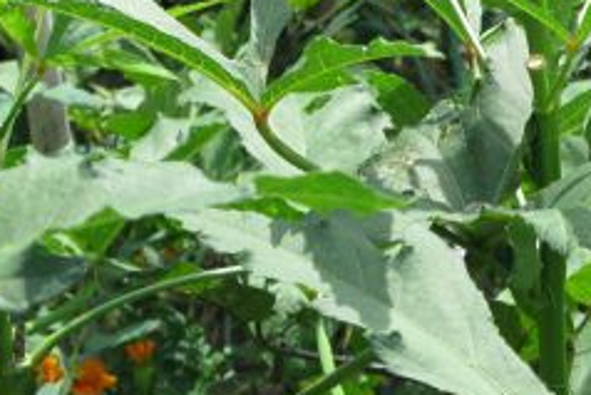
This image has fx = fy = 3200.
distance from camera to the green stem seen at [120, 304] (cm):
126
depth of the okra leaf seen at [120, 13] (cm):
114
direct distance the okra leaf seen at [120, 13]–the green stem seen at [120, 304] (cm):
17
